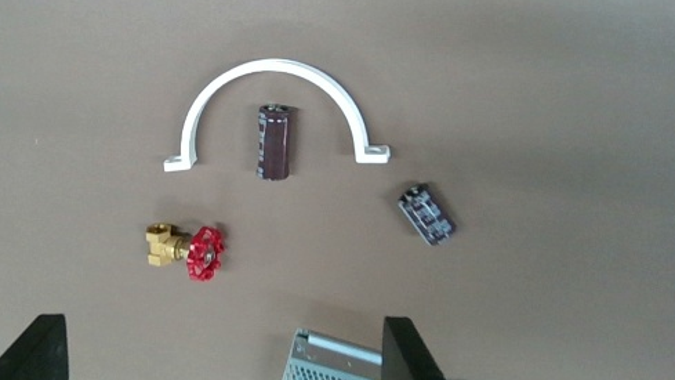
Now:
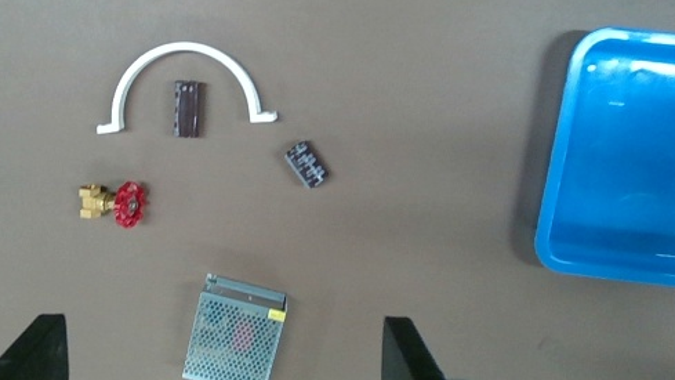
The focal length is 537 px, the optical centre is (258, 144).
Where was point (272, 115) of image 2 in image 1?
[383, 150]
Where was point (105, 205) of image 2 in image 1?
[176, 252]
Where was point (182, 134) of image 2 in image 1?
[269, 175]
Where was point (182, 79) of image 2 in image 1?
[268, 104]
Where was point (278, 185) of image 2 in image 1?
[387, 234]
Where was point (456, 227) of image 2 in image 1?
[623, 295]
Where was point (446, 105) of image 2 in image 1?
[627, 142]
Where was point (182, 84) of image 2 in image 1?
[269, 116]
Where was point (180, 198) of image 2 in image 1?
[265, 243]
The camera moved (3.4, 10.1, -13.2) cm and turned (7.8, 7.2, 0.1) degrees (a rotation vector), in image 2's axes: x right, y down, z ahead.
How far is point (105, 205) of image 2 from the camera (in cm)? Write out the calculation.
Match in image 1: (176, 252)
Lens distortion: small
Corrected for the turn = (176, 252) rotated by (-7.8, -7.2, -0.1) degrees = (101, 335)
Parallax in y = 335 - 205 = 130 px
Pixels from centre = 335 - 144 = 191 px
Depth = (focal length * move down - pixels from centre * move ahead) / parallax = (537 * 10.1 - 191 * (-13.2)) / 130 = (5423.7 - (-2521.2)) / 130 = 7944.9 / 130 = 61.1 cm
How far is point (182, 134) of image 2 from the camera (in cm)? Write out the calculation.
Match in image 1: (269, 175)
Lens distortion: small
Corrected for the turn = (269, 175) rotated by (-7.8, -7.2, -0.1) degrees = (201, 250)
Parallax in y = 250 - 134 = 116 px
Pixels from centre = 250 - 144 = 106 px
Depth = (focal length * move down - pixels from centre * move ahead) / parallax = (537 * 10.1 - 106 * (-13.2)) / 116 = (5423.7 - (-1399.2)) / 116 = 6822.9 / 116 = 58.8 cm
